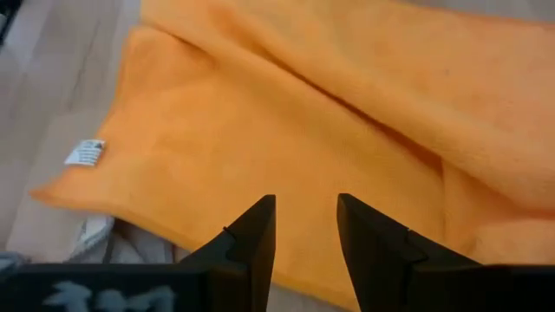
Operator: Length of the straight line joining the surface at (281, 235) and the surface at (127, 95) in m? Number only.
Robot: 0.166
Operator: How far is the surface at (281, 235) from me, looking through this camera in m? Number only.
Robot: 0.158
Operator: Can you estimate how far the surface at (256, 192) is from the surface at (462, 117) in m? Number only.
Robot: 0.130
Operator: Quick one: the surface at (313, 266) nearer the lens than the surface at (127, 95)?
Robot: Yep
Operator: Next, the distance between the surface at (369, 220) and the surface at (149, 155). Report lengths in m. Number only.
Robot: 0.161
